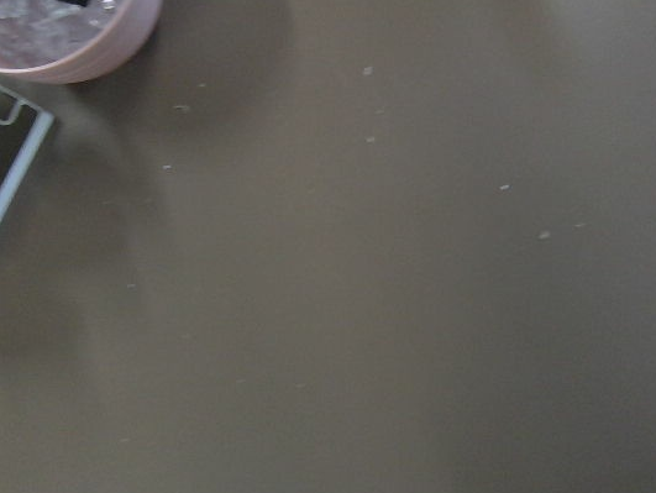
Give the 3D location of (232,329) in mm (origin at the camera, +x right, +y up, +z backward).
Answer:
(-78, -68, -471)

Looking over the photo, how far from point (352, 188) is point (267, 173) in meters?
0.07

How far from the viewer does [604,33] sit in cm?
46.6

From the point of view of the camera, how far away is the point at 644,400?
0.43 metres

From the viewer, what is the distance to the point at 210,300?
0.48 meters

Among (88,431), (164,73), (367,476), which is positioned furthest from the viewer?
(164,73)

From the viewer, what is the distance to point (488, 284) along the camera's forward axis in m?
0.45

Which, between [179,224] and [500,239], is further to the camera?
[179,224]

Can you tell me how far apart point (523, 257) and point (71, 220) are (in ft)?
1.25

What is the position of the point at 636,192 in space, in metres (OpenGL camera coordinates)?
(0.241, 0.042, -0.448)

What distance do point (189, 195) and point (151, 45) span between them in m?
0.14

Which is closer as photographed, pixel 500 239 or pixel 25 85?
pixel 500 239

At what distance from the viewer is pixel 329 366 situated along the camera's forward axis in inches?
18.03

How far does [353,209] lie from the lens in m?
0.47

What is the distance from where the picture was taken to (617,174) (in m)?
0.45

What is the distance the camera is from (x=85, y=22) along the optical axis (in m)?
0.49

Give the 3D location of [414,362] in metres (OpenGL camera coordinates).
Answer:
(0.068, -0.092, -0.451)

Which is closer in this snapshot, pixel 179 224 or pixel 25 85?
pixel 179 224

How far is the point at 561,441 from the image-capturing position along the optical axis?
1.415 feet

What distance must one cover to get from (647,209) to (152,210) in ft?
1.31

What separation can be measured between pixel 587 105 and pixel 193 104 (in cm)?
32.5

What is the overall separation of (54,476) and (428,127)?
1.385 ft

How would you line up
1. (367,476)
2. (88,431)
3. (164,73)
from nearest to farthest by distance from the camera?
(367,476)
(88,431)
(164,73)
